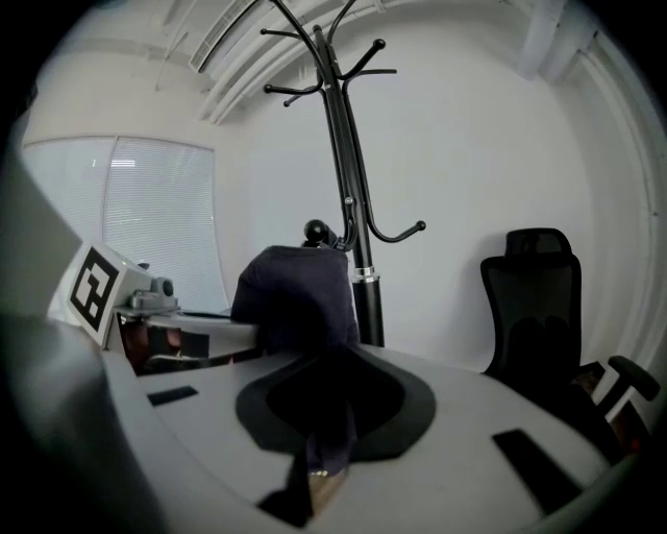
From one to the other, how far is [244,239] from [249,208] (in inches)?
13.05

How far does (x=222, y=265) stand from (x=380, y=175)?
5.338 feet

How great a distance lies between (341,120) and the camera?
0.730 ft

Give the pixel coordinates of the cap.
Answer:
(296, 296)

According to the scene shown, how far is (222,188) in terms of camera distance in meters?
1.39

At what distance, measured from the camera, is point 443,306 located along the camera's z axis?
74.2 cm

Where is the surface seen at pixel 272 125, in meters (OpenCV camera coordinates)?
(-0.620, -1.353, 1.167)

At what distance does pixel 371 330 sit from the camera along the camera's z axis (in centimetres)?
26.8

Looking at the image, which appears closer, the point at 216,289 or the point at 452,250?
the point at 452,250

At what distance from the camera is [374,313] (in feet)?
0.87

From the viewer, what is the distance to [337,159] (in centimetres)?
24.3

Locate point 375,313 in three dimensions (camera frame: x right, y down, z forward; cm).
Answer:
(6.9, 8.5, 26.5)

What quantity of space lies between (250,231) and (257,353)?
1.61 meters

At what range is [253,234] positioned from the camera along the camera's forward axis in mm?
1430

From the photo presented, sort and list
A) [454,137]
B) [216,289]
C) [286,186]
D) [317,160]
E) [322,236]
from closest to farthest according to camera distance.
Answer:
[322,236] → [454,137] → [317,160] → [286,186] → [216,289]

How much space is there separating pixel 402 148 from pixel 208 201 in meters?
1.78

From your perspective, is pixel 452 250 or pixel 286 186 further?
pixel 286 186

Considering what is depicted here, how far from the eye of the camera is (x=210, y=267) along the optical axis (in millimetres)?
1318
